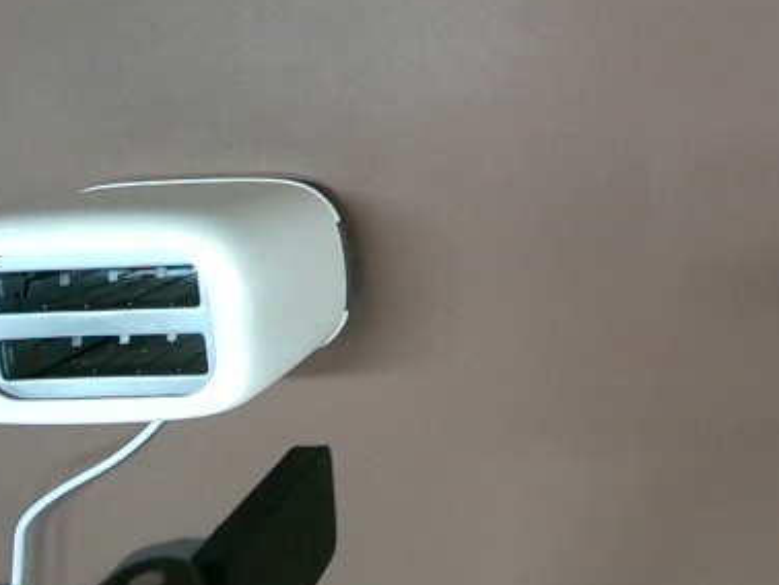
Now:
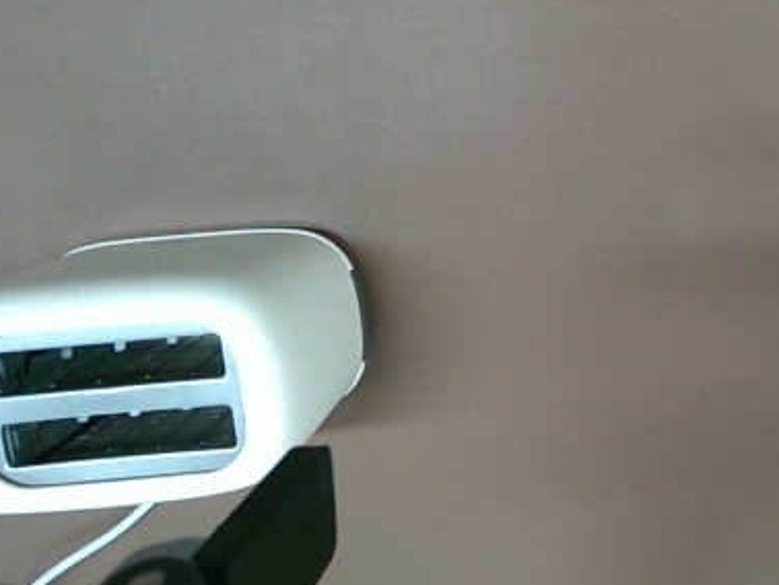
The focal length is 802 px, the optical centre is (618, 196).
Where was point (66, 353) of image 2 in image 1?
[64, 279]
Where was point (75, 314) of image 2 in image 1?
[71, 240]
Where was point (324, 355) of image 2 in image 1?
[303, 300]
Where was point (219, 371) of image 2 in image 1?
[194, 301]
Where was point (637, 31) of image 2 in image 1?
[623, 2]
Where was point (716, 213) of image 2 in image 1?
[695, 184]
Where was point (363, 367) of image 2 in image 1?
[346, 316]
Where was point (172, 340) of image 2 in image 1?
[160, 275]
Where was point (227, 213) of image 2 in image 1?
[227, 162]
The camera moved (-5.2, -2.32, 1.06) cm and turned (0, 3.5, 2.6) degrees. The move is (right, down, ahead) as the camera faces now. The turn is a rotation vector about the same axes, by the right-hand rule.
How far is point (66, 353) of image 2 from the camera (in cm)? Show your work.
Match in image 1: (64, 279)
Lens distortion: small
Without the rotation = (64, 279) rotated by (0, -3.5, -2.6) degrees = (-7, 310)
Disparity in x = -7 - 66 = -73 px
Pixels from centre = -7 - 618 = -625 px
Depth = (focal length × move right - pixels from centre × move ahead) / disparity = (802 × (-5.2) - (-625) × 1.06) / (-73) = (-4170.4 - (-662.5)) / (-73) = -3507.9 / (-73) = 48.1 cm
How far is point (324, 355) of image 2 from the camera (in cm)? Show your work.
Match in image 1: (303, 300)
Lens distortion: small
Without the rotation = (303, 300) rotated by (0, -3.5, -2.6) degrees = (250, 318)
Disparity in x = 250 - 324 = -74 px
Pixels from centre = 250 - 618 = -368 px
Depth = (focal length × move right - pixels from centre × move ahead) / disparity = (802 × (-5.2) - (-368) × 1.06) / (-74) = (-4170.4 - (-390.08)) / (-74) = -3780.32 / (-74) = 51.1 cm
